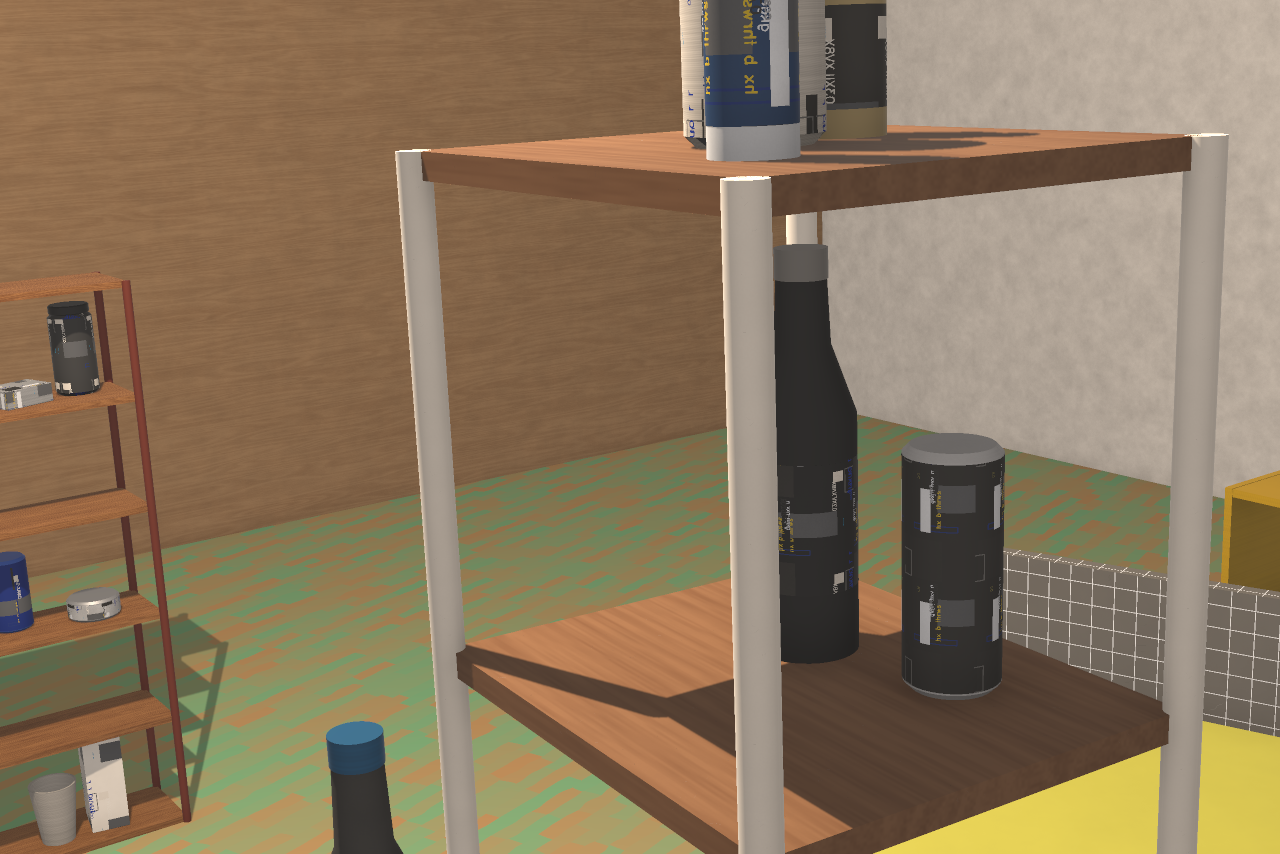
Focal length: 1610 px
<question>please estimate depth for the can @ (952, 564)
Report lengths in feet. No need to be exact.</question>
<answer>3 ft</answer>
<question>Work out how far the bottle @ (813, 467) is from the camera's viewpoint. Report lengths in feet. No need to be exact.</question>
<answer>3 ft</answer>
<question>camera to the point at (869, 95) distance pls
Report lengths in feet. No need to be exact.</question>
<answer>3 ft</answer>
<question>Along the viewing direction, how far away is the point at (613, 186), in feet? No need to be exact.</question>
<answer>2 ft</answer>
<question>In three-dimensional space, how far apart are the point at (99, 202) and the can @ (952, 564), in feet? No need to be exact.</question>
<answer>12 ft</answer>
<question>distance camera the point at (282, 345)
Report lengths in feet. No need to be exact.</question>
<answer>15 ft</answer>
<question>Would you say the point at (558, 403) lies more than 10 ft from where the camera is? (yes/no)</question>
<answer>yes</answer>
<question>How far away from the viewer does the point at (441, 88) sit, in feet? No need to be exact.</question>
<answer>15 ft</answer>
